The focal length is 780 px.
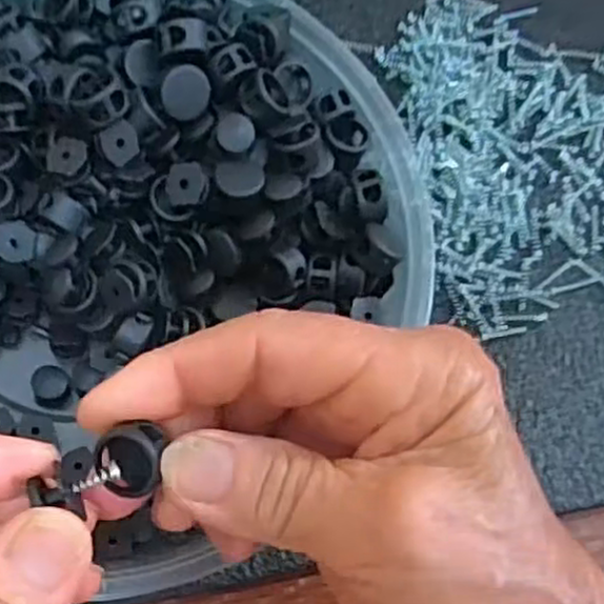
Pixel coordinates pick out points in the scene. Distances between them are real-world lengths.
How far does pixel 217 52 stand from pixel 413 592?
7.58 inches

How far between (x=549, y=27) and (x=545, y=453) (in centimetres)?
17.9

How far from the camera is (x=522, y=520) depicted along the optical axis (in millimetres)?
171

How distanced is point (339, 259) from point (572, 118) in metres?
0.127

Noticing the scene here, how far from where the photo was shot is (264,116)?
0.895ft

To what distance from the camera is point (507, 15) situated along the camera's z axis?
364mm

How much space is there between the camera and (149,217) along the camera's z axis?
266mm

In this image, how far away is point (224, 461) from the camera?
177mm

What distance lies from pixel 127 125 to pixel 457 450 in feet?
0.508

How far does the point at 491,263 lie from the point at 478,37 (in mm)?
98

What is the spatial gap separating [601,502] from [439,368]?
14.5 centimetres

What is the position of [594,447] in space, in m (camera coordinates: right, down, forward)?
(0.102, 0.054, 0.295)

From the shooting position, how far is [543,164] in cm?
33.9

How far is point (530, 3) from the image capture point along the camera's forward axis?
1.218 feet

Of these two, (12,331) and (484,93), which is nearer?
(12,331)

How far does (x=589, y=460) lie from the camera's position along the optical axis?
29.2cm

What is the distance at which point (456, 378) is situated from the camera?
178 millimetres

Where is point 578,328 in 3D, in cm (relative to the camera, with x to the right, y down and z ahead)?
(10.0, 1.3, 31.6)

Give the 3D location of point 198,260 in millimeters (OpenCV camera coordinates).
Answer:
(-36, -13, 266)
